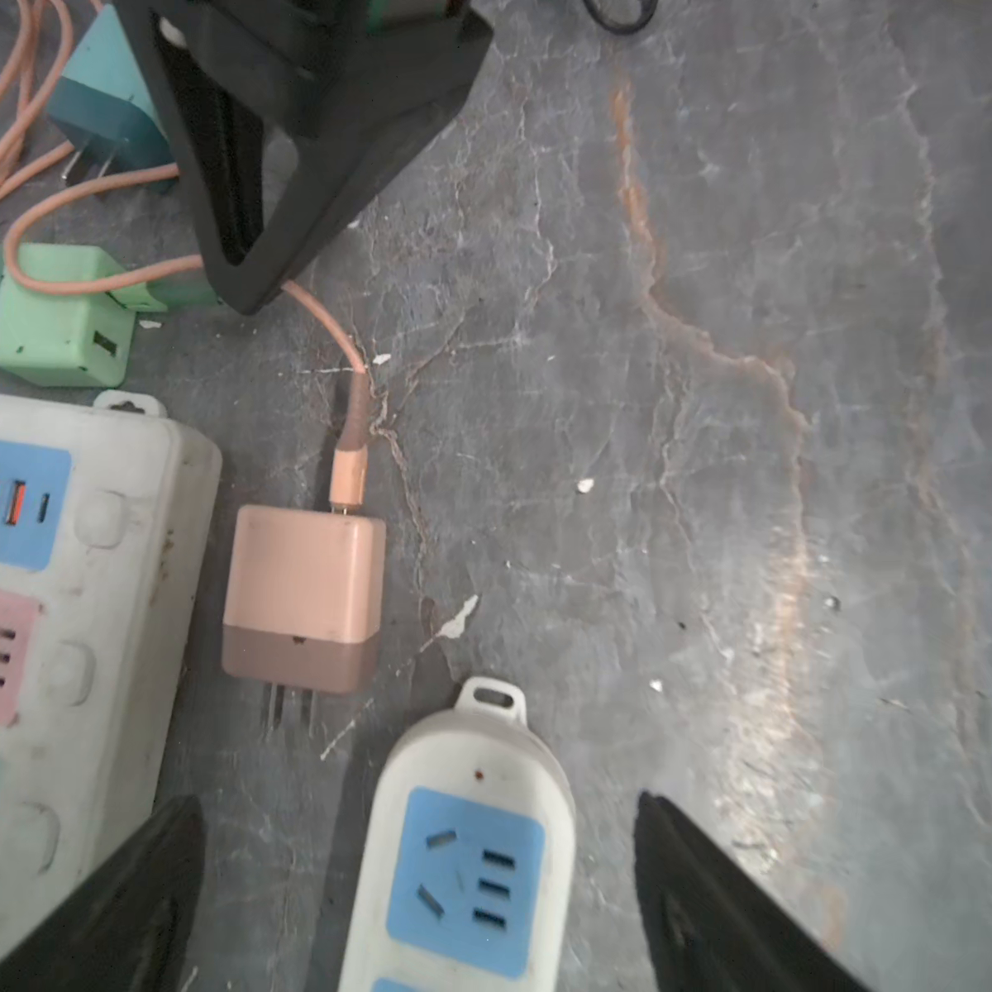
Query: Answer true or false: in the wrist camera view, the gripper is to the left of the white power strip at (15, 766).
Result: False.
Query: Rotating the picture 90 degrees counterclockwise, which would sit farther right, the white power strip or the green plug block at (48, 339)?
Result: The white power strip.
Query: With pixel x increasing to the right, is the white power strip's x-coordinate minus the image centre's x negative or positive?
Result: Negative.
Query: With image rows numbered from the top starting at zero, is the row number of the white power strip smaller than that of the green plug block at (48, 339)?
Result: No.
